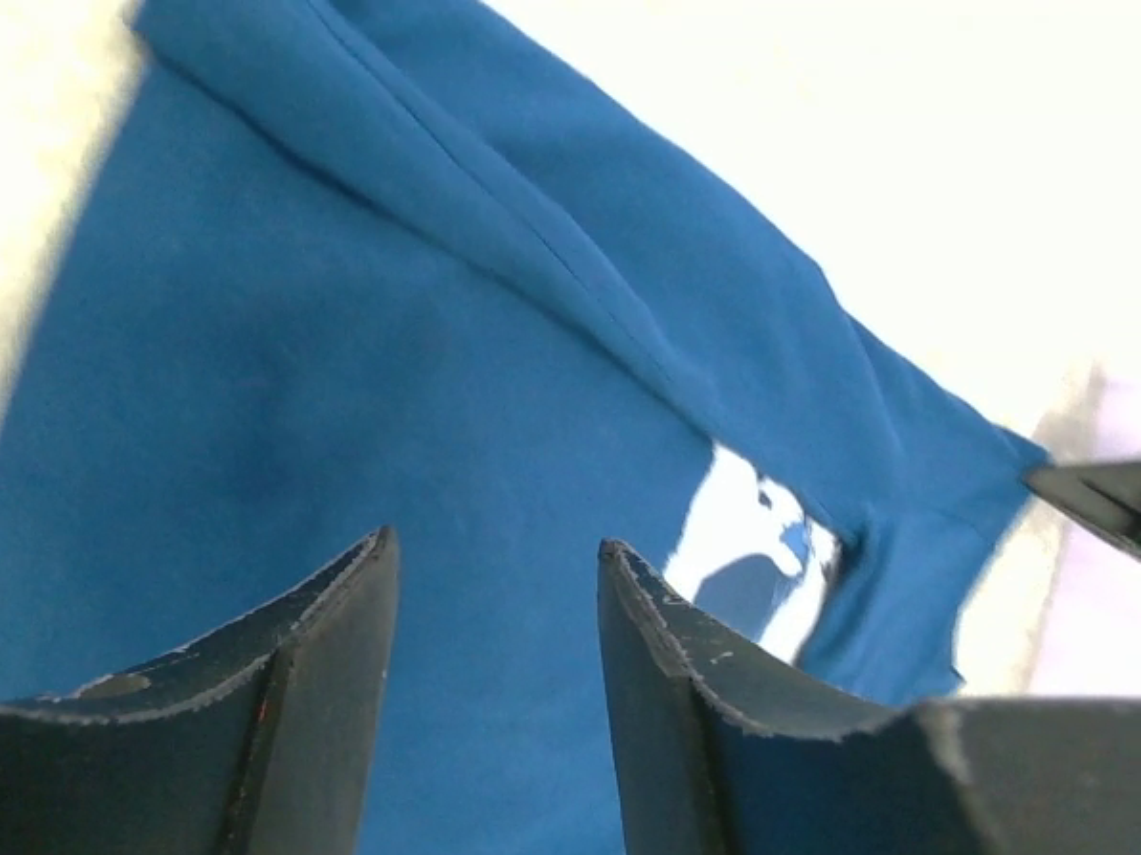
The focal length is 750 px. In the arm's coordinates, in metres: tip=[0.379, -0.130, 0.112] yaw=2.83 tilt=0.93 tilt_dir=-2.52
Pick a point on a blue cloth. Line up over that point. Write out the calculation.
Blue cloth: at (385, 276)
Going straight down, the gripper lands at: (311, 476)
Gap right in the image: about 0.022 m
Gap up in the image: about 0.059 m
Image right, in the arm's axes = (cos(yaw), sin(yaw)) = (cos(2.83), sin(2.83)) = (-0.952, 0.307)
Image up, in the arm's axes = (-sin(yaw), cos(yaw)) = (-0.307, -0.952)
Move = gap right * image right + gap up * image up = 0.022 * (-0.952, 0.307) + 0.059 * (-0.307, -0.952) = (-0.039, -0.049) m
Target = tip + move = (0.379, -0.130) + (-0.039, -0.049) = (0.340, -0.179) m
Length of the move = sqrt((-0.039)^2 + (-0.049)^2) = 0.063 m
Already lined up (within 0.02 m)? 0.063 >= 0.02, so no
